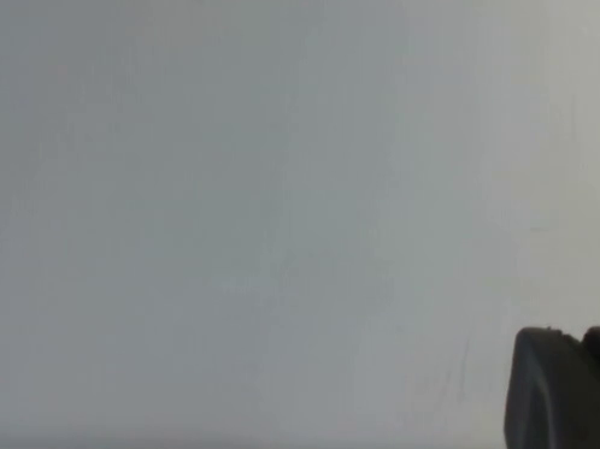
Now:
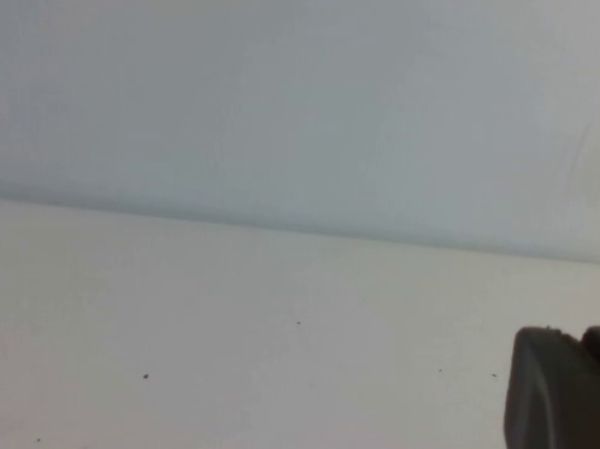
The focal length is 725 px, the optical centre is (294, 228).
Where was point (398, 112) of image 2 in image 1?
[307, 339]
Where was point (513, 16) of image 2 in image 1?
[401, 254]
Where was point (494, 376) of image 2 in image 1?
out of view
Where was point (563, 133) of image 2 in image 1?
[458, 350]
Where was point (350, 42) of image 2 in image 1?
[258, 282]
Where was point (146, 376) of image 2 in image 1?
out of view
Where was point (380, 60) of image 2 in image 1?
[287, 295]
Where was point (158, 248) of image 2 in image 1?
out of view
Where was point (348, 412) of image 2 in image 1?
out of view
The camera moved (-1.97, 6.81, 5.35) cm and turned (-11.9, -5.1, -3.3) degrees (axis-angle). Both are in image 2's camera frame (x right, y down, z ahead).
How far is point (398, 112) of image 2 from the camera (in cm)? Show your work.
Same point in image 1: (307, 339)
Lens distortion: small
Corrected for the turn = (307, 339) rotated by (11.9, 5.1, 3.3) degrees = (370, 190)
Disparity in y = 190 - 112 = 78 px
Pixels from centre = 190 - 228 = -38 px
Depth = (focal length * move down - pixels from centre * move ahead) / disparity = (725 * 6.81 - (-38) * 5.35) / 78 = (4937.25 - (-203.3)) / 78 = 5140.55 / 78 = 65.9 cm
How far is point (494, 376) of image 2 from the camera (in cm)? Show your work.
Same point in image 1: out of view, so can't triangulate
Depth ≈ 49.9 cm
